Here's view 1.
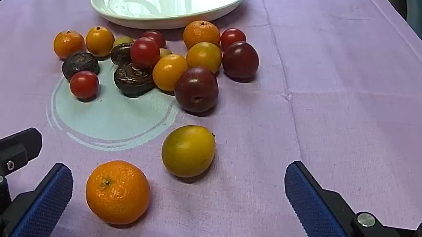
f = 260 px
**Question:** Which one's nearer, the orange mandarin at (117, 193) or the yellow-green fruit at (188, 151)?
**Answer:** orange mandarin

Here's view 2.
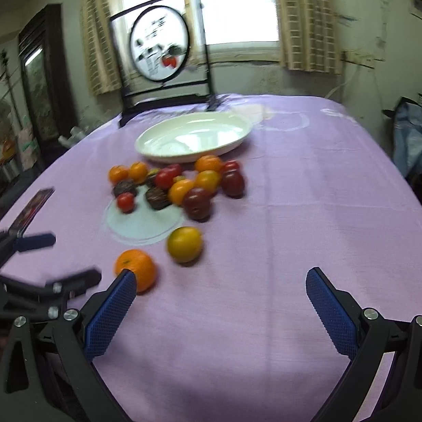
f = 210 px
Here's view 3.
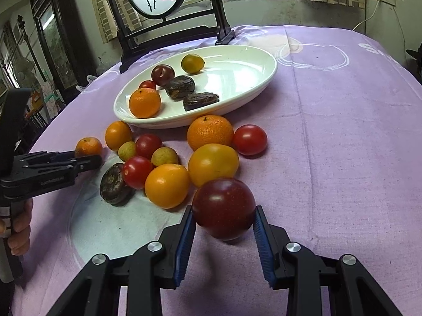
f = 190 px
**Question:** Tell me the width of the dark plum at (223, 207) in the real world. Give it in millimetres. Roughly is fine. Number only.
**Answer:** 37

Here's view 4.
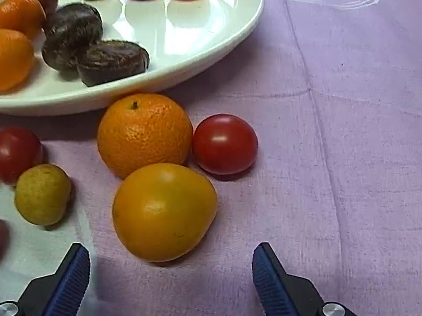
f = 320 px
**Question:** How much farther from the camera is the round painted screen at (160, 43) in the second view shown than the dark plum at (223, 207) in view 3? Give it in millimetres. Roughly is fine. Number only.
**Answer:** 405

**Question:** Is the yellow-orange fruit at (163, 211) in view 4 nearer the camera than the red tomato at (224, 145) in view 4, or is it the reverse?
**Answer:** yellow-orange fruit

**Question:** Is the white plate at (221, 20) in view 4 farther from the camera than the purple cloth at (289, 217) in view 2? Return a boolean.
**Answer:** false

